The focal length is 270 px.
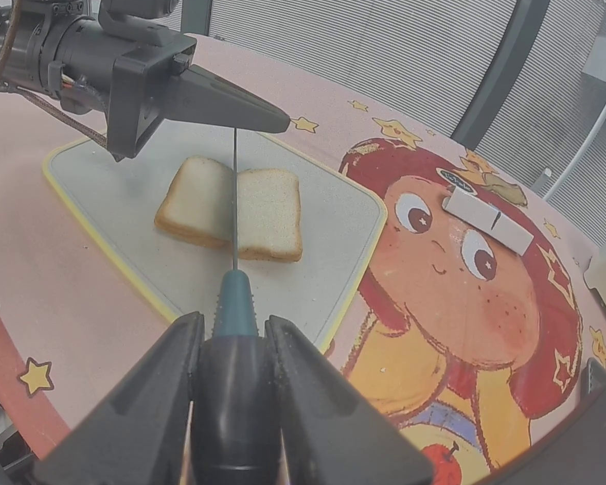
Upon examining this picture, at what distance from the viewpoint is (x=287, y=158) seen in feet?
0.83

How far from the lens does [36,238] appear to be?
0.12 m

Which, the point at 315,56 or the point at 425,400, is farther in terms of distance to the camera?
the point at 315,56

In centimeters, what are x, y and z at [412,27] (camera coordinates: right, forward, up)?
(49.8, 85.8, 81.9)

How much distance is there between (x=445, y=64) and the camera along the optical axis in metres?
0.91

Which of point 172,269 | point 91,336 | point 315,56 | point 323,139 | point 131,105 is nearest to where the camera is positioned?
point 131,105

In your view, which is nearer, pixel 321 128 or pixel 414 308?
pixel 414 308

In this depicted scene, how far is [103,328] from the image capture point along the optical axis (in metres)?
0.12

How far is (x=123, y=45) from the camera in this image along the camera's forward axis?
0.297ft

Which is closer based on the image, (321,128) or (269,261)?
(269,261)

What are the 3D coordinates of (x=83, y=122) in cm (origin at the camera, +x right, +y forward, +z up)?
(-21.5, 18.9, 11.2)

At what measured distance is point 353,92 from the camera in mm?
447

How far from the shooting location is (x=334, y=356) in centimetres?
15.6

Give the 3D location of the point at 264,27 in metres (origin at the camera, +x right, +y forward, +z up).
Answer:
(-0.143, 1.051, 1.053)

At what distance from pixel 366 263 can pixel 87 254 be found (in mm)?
187

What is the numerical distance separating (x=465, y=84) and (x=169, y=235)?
1.25m

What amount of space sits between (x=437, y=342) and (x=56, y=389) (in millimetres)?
224

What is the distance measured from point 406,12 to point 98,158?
1223 mm

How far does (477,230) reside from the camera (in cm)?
28.5

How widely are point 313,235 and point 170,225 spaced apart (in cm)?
10.2

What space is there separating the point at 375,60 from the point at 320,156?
3.447 feet

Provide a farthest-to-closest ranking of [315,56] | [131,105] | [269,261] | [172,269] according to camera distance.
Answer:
[315,56], [269,261], [172,269], [131,105]

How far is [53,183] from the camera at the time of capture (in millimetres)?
142
